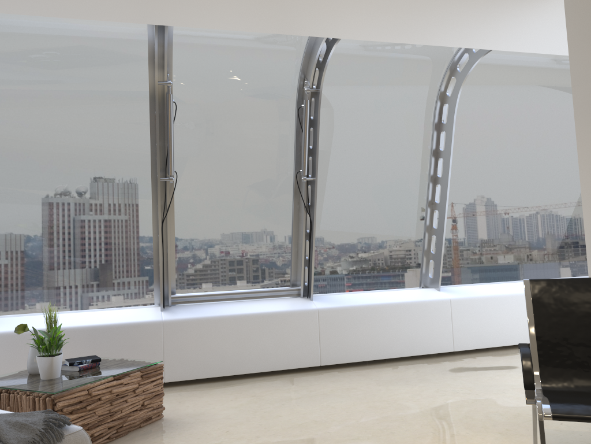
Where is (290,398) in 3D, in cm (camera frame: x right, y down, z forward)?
(-4, 146, 424)

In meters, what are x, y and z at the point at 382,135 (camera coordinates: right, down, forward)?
(0.95, -0.95, 5.62)

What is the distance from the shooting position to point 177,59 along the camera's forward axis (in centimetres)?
476

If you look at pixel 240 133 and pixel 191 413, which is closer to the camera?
pixel 191 413

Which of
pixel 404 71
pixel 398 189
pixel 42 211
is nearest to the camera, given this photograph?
pixel 42 211

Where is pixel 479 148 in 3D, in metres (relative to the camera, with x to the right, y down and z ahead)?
(2.15, -0.85, 5.98)

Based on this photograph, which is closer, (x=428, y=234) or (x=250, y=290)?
(x=250, y=290)

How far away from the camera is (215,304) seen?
17.2ft

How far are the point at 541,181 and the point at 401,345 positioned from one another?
276 cm

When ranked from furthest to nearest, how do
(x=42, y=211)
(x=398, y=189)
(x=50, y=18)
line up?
(x=398, y=189) > (x=42, y=211) > (x=50, y=18)

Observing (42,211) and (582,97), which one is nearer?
(582,97)

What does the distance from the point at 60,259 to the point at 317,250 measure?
8.59 feet

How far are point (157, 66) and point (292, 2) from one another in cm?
174

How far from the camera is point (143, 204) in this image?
5.08 meters

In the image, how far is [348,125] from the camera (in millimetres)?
5491

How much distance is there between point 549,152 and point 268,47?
12.3ft

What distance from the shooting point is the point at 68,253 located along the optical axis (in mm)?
4982

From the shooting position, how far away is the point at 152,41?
4535mm

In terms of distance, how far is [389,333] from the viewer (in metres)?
5.43

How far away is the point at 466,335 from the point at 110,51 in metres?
4.64

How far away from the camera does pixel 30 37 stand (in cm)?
434

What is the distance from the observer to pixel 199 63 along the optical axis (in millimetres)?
4835

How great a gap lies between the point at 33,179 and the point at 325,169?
9.43 feet
